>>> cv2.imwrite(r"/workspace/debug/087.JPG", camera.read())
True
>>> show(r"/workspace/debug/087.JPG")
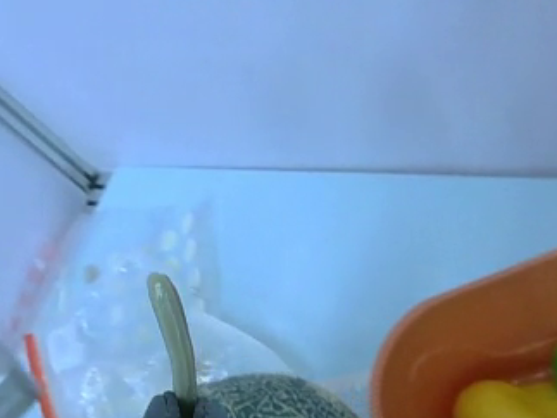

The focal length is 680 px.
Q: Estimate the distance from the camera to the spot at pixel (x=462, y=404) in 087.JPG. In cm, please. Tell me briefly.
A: Maybe 50.9 cm.
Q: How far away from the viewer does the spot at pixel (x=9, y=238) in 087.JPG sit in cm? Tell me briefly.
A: Estimated at 98.0 cm.
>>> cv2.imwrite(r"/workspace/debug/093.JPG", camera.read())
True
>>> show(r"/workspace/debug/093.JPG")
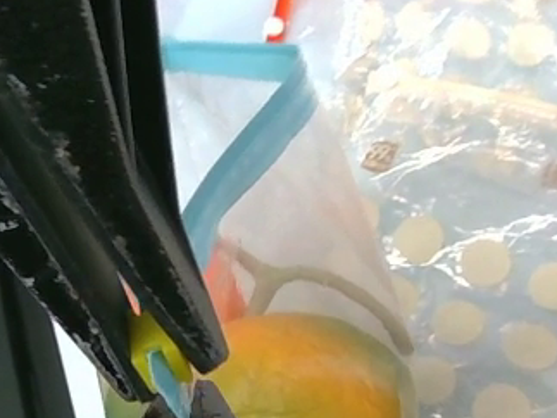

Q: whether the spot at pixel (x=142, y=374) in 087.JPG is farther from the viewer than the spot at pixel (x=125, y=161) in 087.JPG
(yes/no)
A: No.
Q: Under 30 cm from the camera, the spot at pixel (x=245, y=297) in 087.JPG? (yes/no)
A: No.
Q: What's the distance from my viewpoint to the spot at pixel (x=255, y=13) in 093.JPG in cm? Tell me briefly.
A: Estimated at 60.8 cm.
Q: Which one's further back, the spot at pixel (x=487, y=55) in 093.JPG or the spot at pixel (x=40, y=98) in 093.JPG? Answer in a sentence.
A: The spot at pixel (x=487, y=55) in 093.JPG is the more distant one.
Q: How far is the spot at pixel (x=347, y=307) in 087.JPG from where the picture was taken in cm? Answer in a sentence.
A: The depth is 68.8 cm.
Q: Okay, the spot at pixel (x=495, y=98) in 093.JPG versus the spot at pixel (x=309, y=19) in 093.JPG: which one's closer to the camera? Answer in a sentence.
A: The nearer one is the spot at pixel (x=495, y=98) in 093.JPG.
